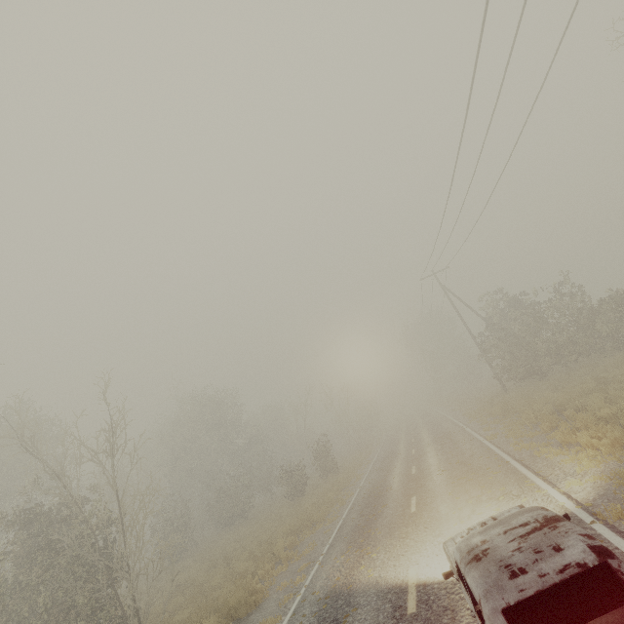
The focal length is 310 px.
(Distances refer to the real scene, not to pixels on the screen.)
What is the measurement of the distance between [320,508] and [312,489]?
348 inches

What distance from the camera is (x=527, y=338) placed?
2233 centimetres

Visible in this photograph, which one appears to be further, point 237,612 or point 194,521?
point 194,521

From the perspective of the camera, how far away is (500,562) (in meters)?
3.34

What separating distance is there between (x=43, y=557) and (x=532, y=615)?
17.1 meters

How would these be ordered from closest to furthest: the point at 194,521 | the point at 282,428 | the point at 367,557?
1. the point at 367,557
2. the point at 194,521
3. the point at 282,428

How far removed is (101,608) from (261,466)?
24.2 m

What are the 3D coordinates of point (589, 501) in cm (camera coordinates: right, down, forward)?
(590, 403, 663)

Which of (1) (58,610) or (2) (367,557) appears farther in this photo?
(1) (58,610)

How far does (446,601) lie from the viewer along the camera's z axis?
550cm

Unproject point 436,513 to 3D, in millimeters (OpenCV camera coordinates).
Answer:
(3689, 5974, 9258)

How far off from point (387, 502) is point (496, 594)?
10827 mm

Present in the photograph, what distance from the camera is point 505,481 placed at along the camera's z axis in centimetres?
924

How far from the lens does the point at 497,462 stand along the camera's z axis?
11086 millimetres

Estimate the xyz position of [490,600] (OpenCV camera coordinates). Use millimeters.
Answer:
(1738, 2799, 3031)

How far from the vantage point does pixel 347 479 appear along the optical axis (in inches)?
886

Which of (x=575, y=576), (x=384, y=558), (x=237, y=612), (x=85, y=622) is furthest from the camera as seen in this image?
(x=85, y=622)

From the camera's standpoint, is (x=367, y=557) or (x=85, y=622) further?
(x=85, y=622)

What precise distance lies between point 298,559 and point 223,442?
73.8ft

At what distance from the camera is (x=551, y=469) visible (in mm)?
8961

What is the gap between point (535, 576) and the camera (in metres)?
3.02

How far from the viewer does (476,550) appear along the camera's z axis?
373 centimetres

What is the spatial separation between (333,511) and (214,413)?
69.8ft
